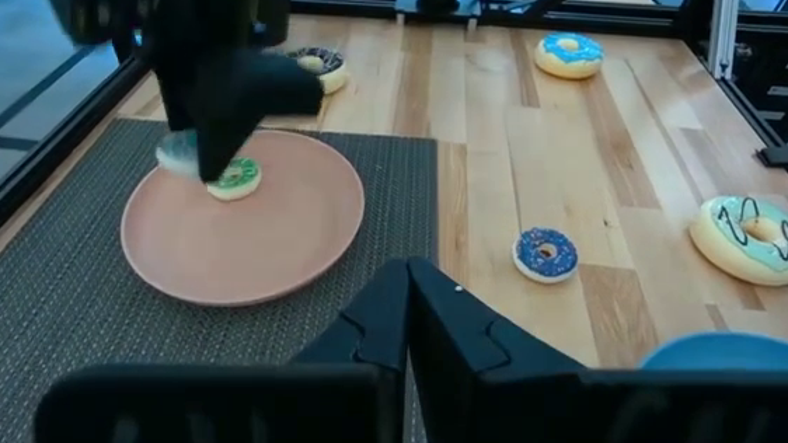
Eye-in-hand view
**Question:** Is it wrong to say the small blue-iced sprinkled donut at (x=543, y=251) isn't to the left of the white donut at (x=749, y=237)?
**Answer:** Yes.

**Question:** If a flashlight at the small blue-iced sprinkled donut at (x=543, y=251) were aimed straight at the white donut at (x=749, y=237), which way across the photo would its beam point, right or left?
**Answer:** Right.

